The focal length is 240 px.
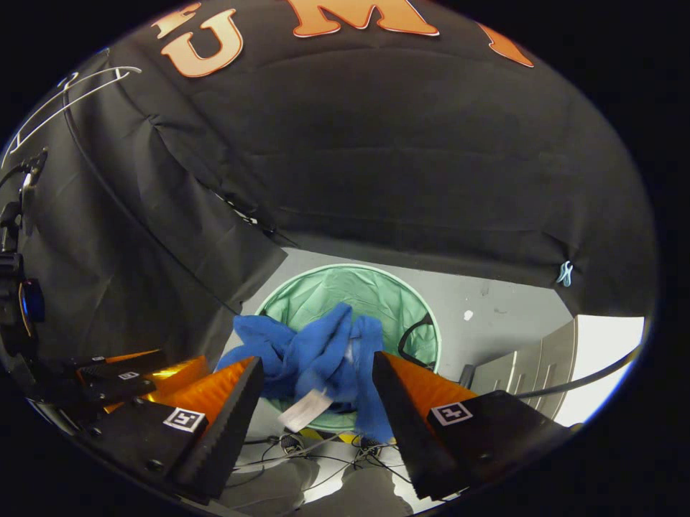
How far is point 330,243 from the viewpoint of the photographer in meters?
1.005

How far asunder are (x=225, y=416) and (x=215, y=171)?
951 mm

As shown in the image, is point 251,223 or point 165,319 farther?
point 251,223

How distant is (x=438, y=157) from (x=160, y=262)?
3.390 feet

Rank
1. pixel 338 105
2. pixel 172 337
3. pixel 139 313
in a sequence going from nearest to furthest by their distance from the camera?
1. pixel 338 105
2. pixel 139 313
3. pixel 172 337

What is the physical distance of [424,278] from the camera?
3.063 ft

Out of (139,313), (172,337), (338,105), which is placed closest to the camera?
(338,105)

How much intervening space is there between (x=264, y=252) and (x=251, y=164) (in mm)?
476

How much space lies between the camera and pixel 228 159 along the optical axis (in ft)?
2.303

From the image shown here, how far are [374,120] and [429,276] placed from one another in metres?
0.711

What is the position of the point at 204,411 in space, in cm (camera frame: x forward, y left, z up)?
(6.7, 6.1, -8.1)

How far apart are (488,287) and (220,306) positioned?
121.7 centimetres

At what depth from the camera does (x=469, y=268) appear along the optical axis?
0.872 meters

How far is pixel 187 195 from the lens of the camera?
726 millimetres

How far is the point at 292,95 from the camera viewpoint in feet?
1.511

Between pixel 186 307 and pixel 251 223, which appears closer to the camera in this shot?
pixel 186 307

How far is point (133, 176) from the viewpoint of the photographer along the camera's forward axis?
50.7 centimetres

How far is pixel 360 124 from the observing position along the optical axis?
521 millimetres

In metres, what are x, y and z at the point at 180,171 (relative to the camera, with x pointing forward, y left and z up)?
(0.667, 0.628, 0.404)

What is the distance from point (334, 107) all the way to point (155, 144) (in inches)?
27.01

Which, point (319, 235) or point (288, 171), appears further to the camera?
point (319, 235)

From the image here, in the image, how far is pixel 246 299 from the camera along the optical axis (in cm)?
100.5

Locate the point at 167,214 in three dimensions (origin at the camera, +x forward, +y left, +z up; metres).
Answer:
(0.669, 0.674, 0.203)
